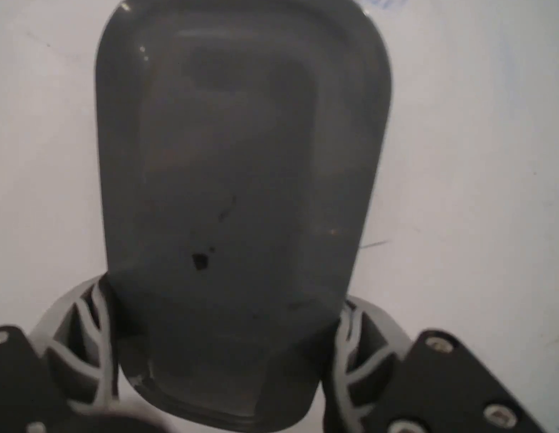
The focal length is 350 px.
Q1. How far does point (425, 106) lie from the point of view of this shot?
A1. 8.1 centimeters

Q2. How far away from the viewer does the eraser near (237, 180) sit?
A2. 7.3 centimeters

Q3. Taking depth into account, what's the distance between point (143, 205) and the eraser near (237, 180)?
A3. 2.4 centimeters

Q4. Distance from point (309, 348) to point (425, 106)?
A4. 6.6 centimeters

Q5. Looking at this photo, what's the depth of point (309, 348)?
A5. 9.3 centimeters

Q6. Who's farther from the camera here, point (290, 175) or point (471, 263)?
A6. Point (471, 263)

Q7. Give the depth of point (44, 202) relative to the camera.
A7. 10.3 centimeters

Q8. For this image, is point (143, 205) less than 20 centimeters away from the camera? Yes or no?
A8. Yes

